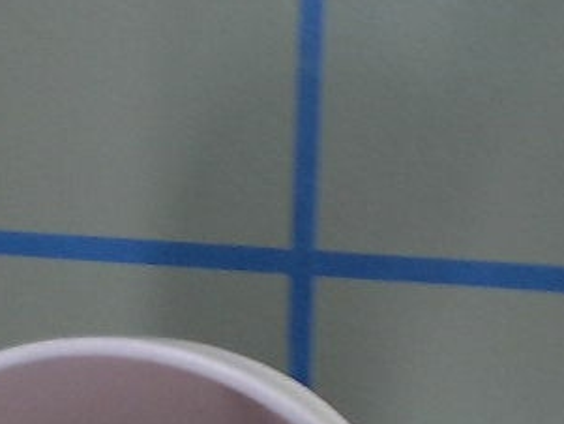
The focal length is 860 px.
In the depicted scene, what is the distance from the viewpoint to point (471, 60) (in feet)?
1.064

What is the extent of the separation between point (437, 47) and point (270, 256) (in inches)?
4.05

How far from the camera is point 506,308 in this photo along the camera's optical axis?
31.8 centimetres

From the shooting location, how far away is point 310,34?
338 mm

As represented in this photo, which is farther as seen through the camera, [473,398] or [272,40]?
[272,40]

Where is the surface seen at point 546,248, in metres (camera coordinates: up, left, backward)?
(-0.014, -0.099, -0.315)

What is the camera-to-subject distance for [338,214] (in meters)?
0.332

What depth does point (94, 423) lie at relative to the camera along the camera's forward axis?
7.71 inches

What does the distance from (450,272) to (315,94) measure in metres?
0.086

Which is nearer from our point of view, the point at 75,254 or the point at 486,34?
the point at 486,34

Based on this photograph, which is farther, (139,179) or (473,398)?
(139,179)

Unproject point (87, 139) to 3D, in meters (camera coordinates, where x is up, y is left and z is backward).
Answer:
(0.029, 0.077, -0.355)

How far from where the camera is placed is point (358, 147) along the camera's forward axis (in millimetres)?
332

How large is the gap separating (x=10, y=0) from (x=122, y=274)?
12.2 centimetres

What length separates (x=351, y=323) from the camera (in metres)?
0.330

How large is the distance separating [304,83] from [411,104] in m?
0.043

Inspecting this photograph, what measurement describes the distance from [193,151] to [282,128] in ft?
0.119

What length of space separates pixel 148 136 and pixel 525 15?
15.4 cm

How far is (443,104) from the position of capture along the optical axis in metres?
0.326

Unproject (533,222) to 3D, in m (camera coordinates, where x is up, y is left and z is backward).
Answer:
(-0.004, -0.094, -0.317)

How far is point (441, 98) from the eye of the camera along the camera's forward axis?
0.326 m
